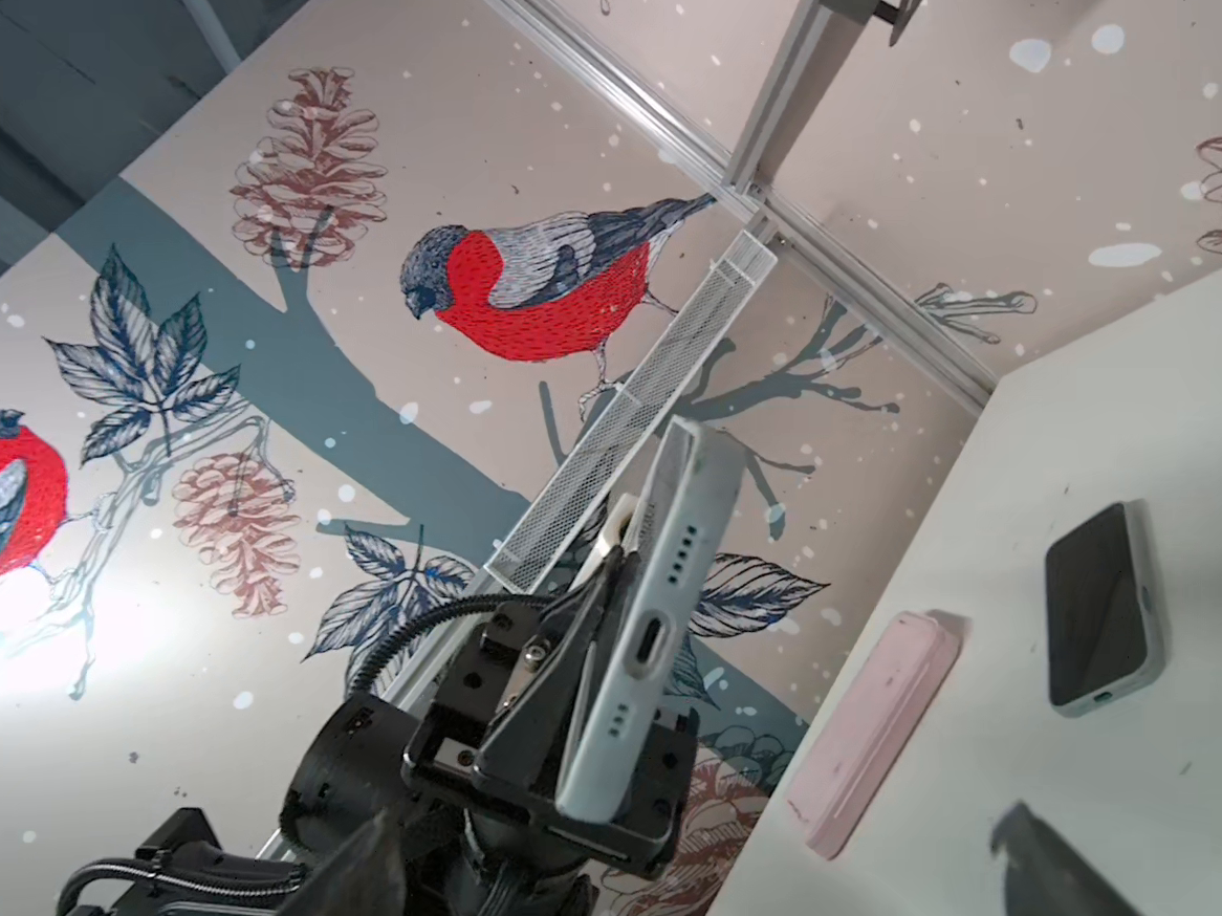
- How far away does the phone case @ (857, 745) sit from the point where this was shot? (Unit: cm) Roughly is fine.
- 59 centimeters
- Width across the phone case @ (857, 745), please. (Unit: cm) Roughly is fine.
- 7 centimeters
